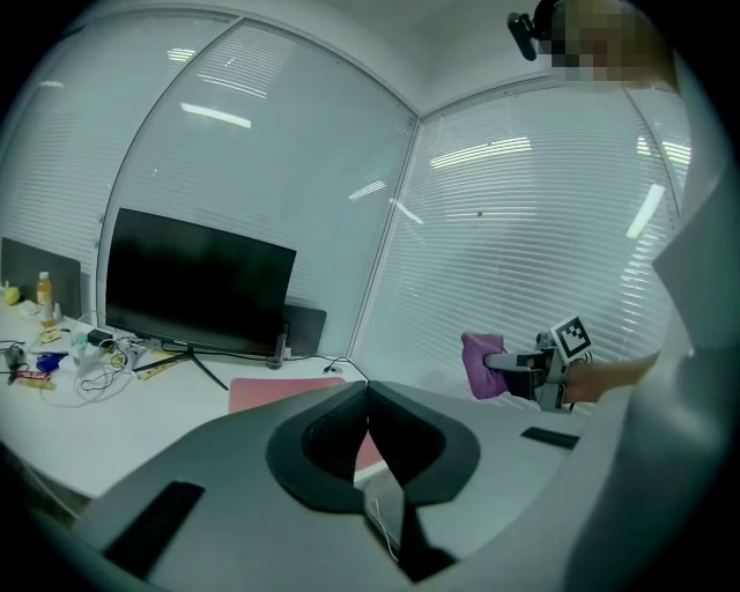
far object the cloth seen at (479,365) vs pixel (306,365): pixel (306,365)
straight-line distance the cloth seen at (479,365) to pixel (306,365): 698 millimetres
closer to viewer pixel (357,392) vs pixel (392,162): pixel (357,392)
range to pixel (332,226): 776 millimetres
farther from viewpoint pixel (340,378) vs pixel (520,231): pixel (340,378)
